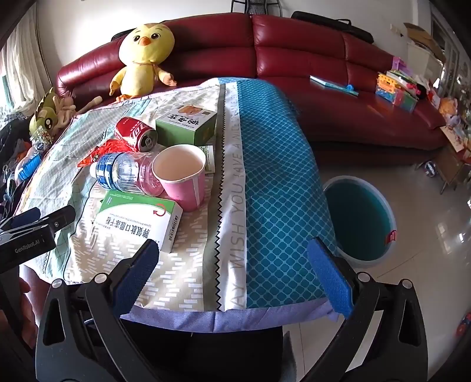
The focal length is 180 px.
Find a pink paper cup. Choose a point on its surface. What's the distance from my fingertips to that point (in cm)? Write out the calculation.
Where the fingertips would meet: pixel (234, 239), depth ≈ 12.9 cm
Pink paper cup: pixel (179, 167), depth ≈ 24.3 cm
Ahead = object depth - fingertip depth = 24.3 - 12.9 = 11.4 cm
Right of the fingertips ≈ -7.6 cm
Down from the fingertips ≈ -6.7 cm
Distance = √(ahead² + right² + down²) = √(11.4² + (-7.6)² + (-6.7)²) = 15.3 cm
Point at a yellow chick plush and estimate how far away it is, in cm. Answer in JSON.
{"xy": [149, 44], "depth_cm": 63.1}
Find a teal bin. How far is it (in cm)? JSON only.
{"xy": [363, 222], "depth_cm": 41.4}
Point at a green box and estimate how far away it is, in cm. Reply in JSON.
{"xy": [188, 124], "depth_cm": 32.3}
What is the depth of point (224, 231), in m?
0.241
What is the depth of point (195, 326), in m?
0.181
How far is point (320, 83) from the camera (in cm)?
87.3
